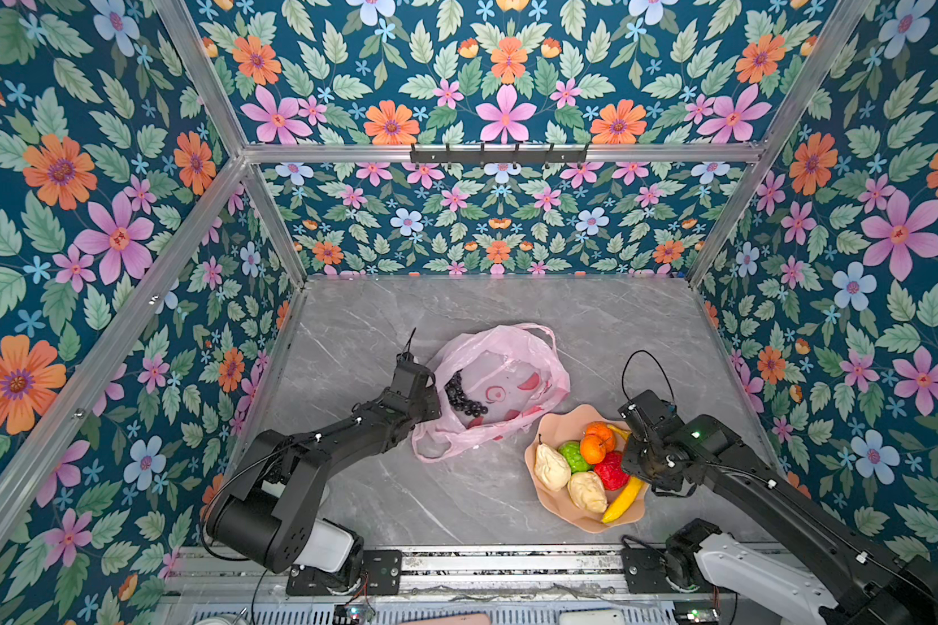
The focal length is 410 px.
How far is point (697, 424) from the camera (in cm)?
57.5
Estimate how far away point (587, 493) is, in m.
0.78
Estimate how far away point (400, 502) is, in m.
0.84
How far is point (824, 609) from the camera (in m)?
0.47
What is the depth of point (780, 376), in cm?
93.6
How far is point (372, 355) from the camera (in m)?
1.06
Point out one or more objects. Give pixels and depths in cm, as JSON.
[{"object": "white box", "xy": [608, 619], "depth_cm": 68.9}]
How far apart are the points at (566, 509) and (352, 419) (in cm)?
46.0
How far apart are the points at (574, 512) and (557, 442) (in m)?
0.14
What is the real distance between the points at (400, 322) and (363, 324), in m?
0.10
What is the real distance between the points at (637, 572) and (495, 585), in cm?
25.8
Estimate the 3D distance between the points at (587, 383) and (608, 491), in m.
0.27
